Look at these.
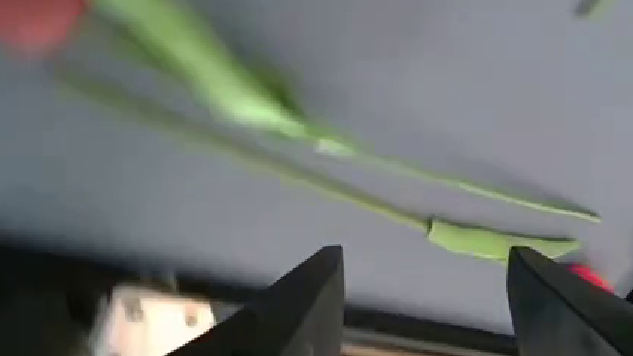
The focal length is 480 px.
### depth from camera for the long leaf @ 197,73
0.215 metres

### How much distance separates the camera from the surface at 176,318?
0.321 metres

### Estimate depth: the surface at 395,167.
0.259 metres

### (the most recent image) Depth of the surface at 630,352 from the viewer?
0.057 metres

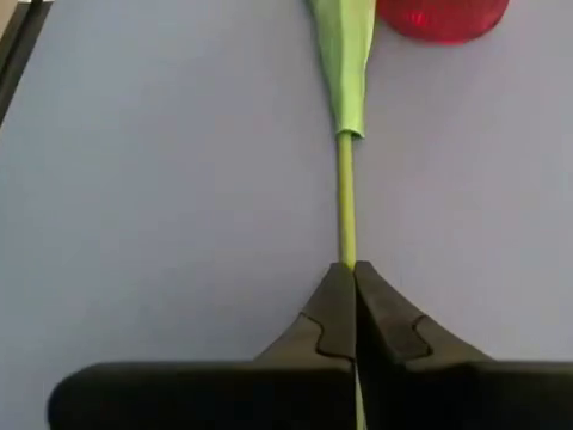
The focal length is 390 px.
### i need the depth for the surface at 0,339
0.117 metres

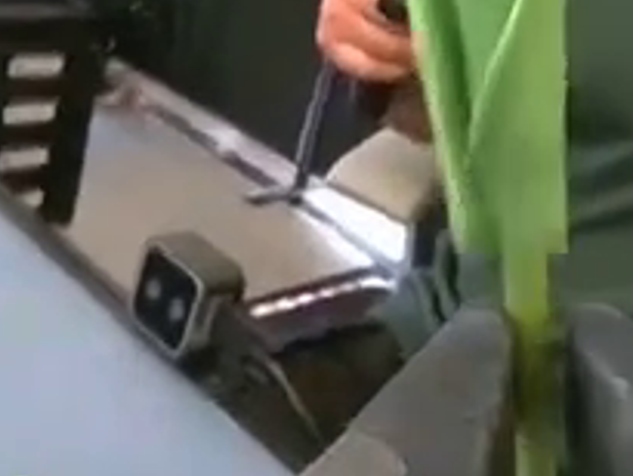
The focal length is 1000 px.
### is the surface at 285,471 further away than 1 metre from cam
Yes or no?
no

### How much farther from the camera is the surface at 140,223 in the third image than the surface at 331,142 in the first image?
2.264 metres

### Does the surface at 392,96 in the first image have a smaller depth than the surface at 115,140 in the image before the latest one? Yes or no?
no

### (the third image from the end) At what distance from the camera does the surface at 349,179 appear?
0.265 metres

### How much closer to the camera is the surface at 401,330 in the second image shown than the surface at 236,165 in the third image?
2.940 metres

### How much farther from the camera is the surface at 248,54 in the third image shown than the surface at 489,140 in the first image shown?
2.703 metres

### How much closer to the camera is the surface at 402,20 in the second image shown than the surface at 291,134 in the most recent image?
2.801 metres

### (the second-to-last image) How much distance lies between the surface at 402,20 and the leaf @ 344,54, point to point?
0.029 metres

